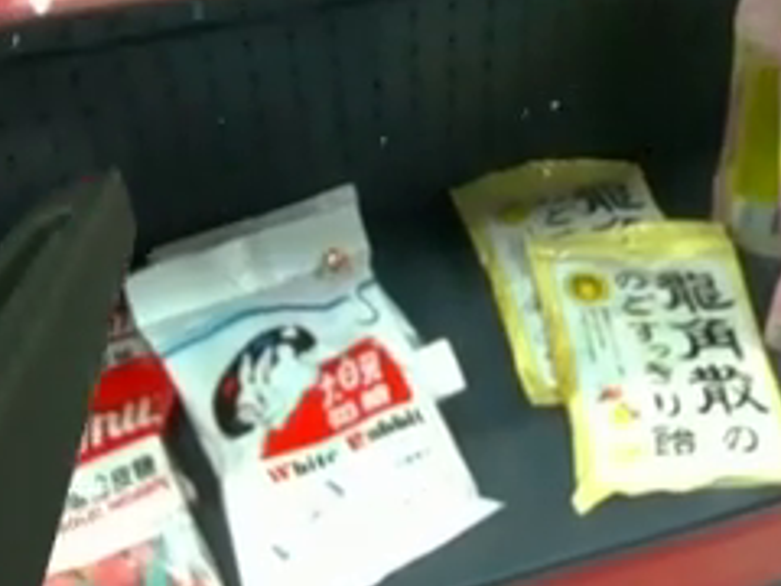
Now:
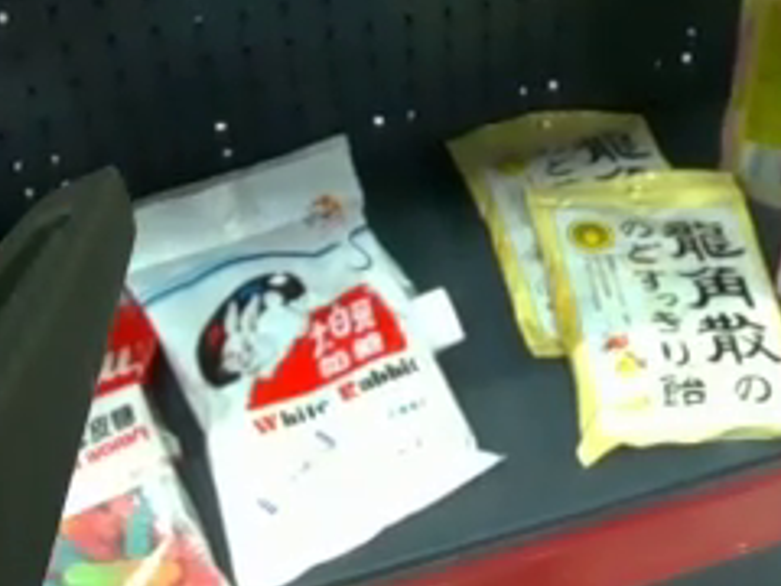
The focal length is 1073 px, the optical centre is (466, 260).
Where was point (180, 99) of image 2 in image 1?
[195, 153]
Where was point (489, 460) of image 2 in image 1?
[489, 507]
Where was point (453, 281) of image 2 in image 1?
[456, 330]
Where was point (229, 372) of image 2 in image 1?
[243, 423]
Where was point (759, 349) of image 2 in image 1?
[747, 400]
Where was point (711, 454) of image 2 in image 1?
[700, 502]
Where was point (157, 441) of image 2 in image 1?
[176, 489]
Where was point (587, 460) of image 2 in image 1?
[582, 508]
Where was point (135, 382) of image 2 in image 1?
[154, 433]
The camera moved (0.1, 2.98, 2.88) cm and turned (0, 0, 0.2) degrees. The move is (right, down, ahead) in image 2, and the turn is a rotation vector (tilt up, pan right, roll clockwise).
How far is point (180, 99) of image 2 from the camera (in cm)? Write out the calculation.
Same point in image 1: (195, 153)
Lens distortion: small
Corrected for the turn = (195, 153) rotated by (0, 0, -0.2) degrees = (195, 154)
Parallax in y = 154 − 99 = 55 px
Pixels from centre = 154 − 260 = -106 px
Depth = (focal length × move down − pixels from centre × move ahead) ÷ parallax = (1073 × 2.98 − (-106) × 2.88) ÷ 55 = (3197.54 − (-305.28)) ÷ 55 = 3502.82 ÷ 55 = 63.7 cm
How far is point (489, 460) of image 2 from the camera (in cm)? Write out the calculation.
Same point in image 1: (489, 507)
Lens distortion: small
Corrected for the turn = (489, 507) rotated by (0, 0, -0.2) degrees = (490, 507)
Parallax in y = 507 − 460 = 47 px
Pixels from centre = 507 − 260 = 247 px
Depth = (focal length × move down − pixels from centre × move ahead) ÷ parallax = (1073 × 2.98 − 247 × 2.88) ÷ 47 = (3197.54 − 711.36) ÷ 47 = 2486.18 ÷ 47 = 52.9 cm
